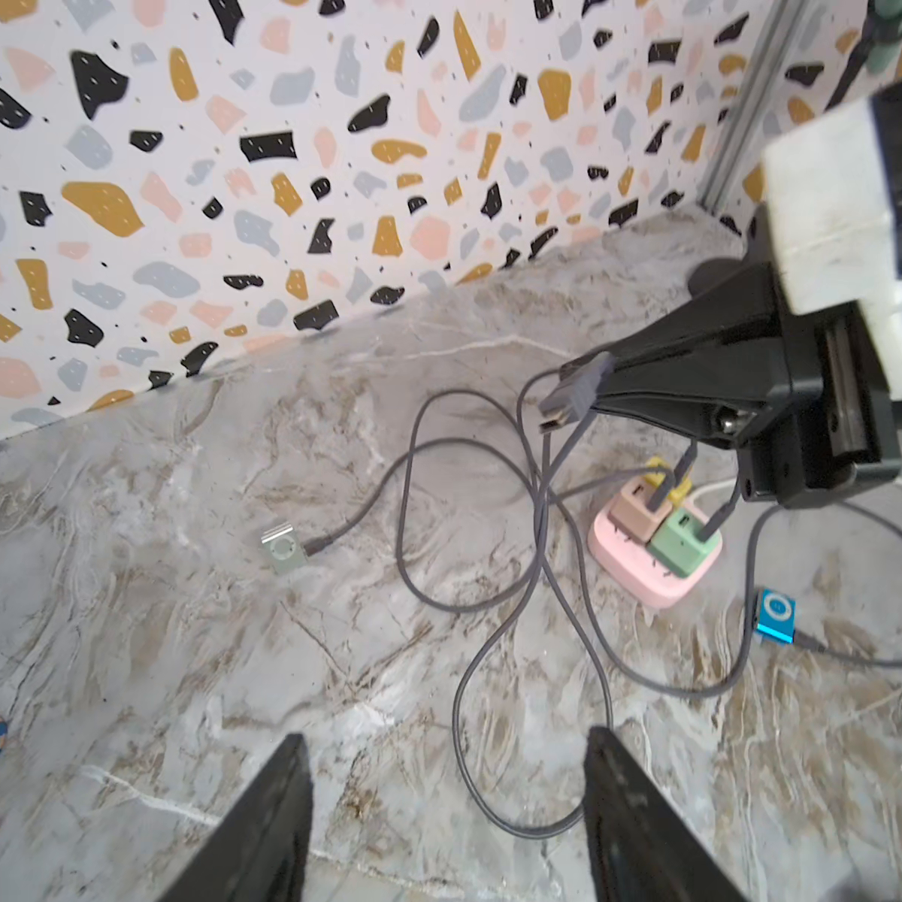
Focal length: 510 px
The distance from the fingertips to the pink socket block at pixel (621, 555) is 389 mm.
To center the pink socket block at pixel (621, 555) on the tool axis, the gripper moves 157 mm to the right and 180 mm down.
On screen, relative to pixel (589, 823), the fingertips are higher.
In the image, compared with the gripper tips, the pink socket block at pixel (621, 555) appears higher.
